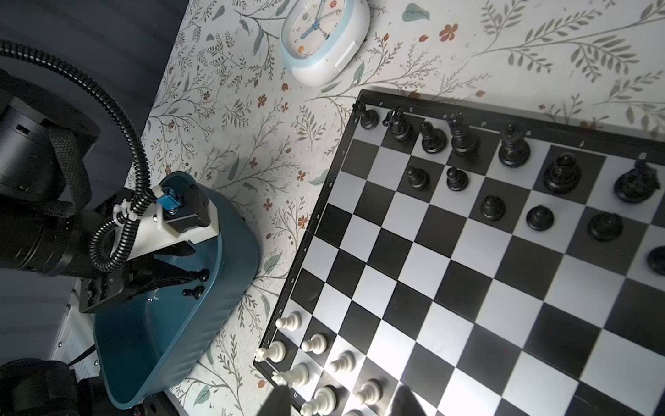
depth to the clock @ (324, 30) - 34 cm
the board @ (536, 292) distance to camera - 20 cm
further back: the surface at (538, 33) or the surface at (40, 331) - the surface at (40, 331)
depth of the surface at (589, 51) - 22 cm
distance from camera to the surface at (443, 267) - 23 cm
